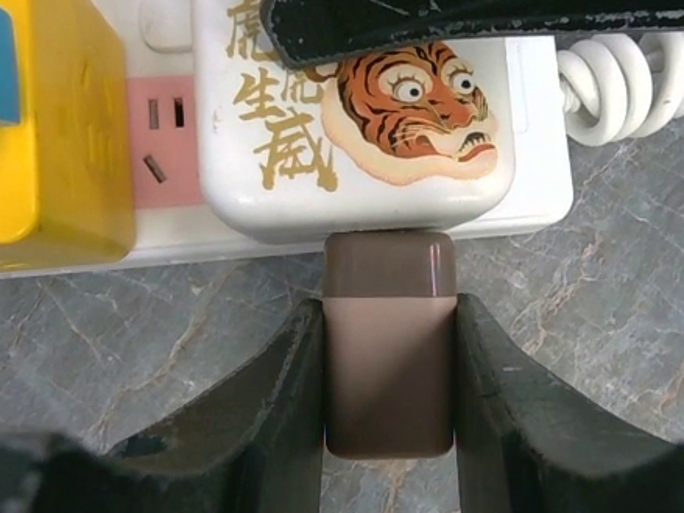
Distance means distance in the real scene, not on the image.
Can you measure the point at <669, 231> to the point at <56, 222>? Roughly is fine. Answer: 0.18 metres.
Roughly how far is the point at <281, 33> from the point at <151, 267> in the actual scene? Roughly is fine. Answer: 0.11 metres.
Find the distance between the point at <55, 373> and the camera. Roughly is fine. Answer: 0.20 metres.
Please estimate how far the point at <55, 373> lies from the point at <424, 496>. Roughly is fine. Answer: 0.11 metres.
